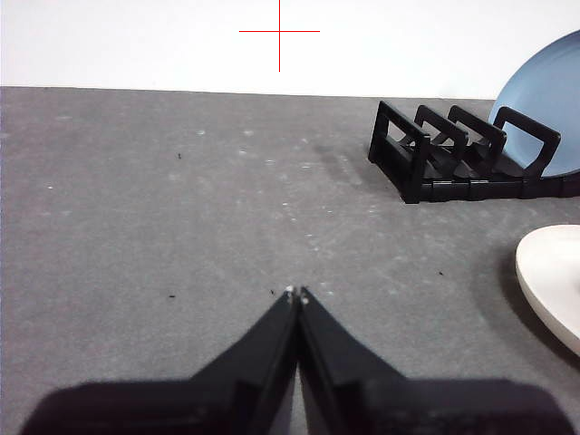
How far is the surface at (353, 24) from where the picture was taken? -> 740 millimeters.
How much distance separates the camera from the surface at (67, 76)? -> 689 millimeters.
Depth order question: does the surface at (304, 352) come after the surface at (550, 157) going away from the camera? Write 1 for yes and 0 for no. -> 0
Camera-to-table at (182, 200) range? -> 414 millimeters.
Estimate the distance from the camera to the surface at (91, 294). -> 294 millimeters.
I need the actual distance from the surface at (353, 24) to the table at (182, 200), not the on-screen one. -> 513 millimeters.
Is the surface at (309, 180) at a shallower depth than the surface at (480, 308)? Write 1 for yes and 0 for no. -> 0
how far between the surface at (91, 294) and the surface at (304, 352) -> 240 millimeters.
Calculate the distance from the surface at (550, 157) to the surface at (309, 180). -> 273 millimeters.
